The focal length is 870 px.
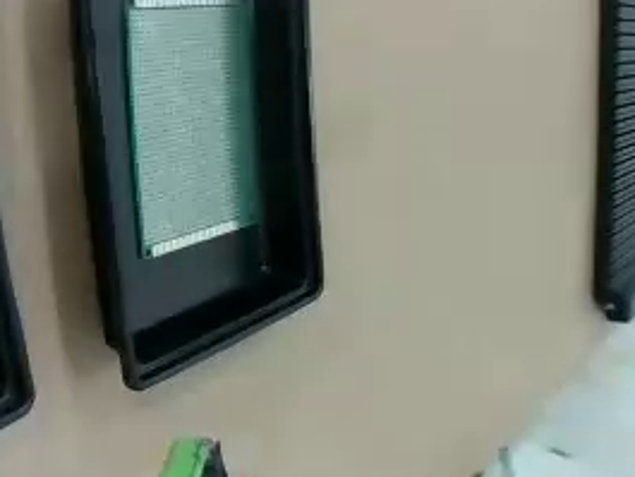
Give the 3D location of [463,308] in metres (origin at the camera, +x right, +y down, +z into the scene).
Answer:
(0.113, 0.055, 0.670)

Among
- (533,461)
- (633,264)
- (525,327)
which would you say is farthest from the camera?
(533,461)

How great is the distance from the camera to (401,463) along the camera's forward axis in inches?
24.36

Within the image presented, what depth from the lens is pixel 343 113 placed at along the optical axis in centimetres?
51.5

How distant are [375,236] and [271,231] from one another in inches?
4.32

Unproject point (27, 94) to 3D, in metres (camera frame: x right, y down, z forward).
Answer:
(-0.118, -0.055, 0.335)

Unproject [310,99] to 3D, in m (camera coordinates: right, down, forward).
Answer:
(-0.004, -0.070, 0.437)

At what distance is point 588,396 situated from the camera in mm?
2238

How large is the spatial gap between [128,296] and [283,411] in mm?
143

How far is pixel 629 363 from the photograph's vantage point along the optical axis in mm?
2151

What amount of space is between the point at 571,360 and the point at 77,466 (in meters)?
0.64

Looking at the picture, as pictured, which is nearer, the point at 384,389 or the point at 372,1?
the point at 372,1

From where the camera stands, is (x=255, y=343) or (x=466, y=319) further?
(x=466, y=319)

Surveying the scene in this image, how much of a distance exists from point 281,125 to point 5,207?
15.9 centimetres

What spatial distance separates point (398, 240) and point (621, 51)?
17.29 inches

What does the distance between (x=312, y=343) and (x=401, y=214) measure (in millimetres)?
121

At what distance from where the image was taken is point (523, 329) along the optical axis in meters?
0.78

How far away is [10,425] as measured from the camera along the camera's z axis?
34.4 cm

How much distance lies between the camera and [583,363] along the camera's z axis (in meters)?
0.93

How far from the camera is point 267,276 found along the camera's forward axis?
467mm

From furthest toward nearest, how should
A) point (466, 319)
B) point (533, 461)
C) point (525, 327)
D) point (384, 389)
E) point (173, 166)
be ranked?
point (533, 461) > point (525, 327) > point (466, 319) > point (384, 389) > point (173, 166)

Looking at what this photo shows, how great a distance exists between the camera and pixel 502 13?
671 mm
